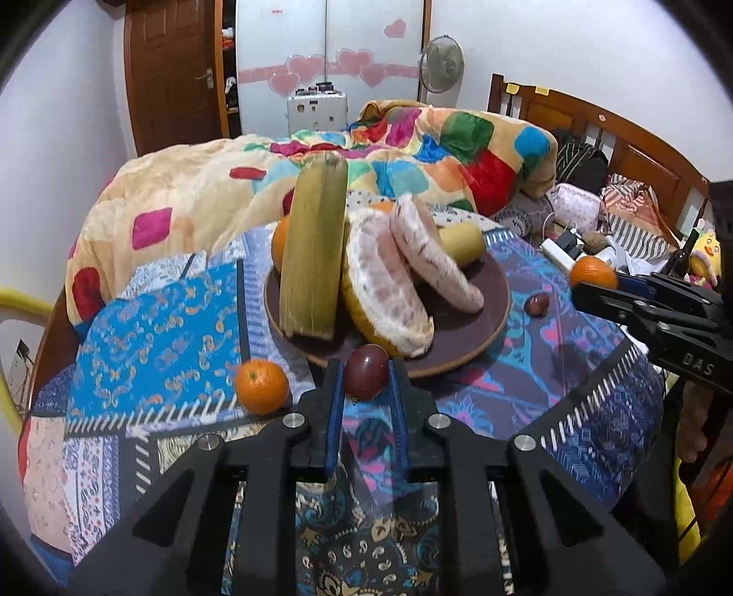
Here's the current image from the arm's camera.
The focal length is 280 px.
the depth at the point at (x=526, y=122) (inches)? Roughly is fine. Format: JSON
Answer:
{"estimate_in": 21}
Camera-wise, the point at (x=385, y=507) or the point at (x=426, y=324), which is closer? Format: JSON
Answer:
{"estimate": "point at (x=385, y=507)"}
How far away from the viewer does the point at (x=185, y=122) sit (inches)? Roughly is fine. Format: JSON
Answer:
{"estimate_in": 67}
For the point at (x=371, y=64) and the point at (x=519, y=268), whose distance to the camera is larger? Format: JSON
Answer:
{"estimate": "point at (x=371, y=64)"}
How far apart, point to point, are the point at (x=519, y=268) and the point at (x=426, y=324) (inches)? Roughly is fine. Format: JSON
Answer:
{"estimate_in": 6}
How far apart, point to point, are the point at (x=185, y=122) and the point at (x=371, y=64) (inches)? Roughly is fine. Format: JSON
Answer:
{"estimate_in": 64}
